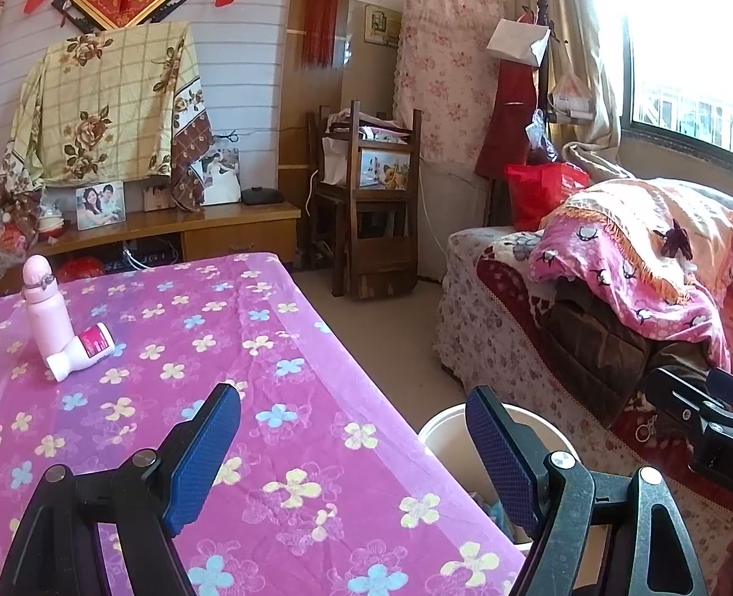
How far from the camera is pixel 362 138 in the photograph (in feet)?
4.597

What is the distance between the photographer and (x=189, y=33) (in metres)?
1.058

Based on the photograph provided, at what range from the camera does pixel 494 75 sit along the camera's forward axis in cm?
137.4

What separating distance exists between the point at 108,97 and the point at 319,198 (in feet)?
3.931

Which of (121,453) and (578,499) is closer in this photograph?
(578,499)

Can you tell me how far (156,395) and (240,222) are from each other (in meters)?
1.191

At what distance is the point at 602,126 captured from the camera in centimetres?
114.2

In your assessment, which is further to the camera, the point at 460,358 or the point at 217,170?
the point at 217,170

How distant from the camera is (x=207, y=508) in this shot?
23.7 centimetres

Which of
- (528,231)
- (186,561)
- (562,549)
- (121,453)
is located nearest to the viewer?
(562,549)

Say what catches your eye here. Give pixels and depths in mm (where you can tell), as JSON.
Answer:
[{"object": "pink label", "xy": [97, 341], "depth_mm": 369}, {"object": "upright pink bottle", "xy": [44, 303]}, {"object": "table", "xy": [146, 385], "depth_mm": 367}]

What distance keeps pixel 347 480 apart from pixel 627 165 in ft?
5.616

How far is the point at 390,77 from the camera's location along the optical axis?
1.785m

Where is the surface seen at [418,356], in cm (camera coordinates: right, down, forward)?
(19.5, 21.6, 125.6)

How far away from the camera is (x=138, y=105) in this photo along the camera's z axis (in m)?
1.100

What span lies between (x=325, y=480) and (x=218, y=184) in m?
1.624

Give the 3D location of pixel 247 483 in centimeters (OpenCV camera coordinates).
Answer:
(-11.0, 17.3, 27.2)

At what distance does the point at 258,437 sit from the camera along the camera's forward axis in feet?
1.069
